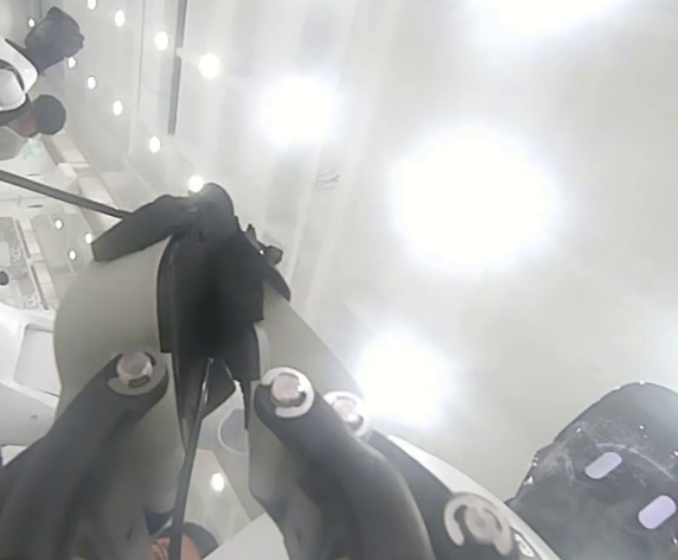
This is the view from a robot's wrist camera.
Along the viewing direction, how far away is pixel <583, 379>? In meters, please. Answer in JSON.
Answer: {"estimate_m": 3.989}
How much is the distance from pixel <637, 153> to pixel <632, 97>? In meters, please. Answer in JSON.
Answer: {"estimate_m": 0.329}
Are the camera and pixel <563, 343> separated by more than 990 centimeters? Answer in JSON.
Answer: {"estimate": false}
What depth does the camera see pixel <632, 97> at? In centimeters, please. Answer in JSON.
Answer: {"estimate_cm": 353.9}
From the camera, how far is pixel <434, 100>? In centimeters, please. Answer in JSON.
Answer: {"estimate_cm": 417.3}
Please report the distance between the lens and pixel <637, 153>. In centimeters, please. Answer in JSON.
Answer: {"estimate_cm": 357.7}
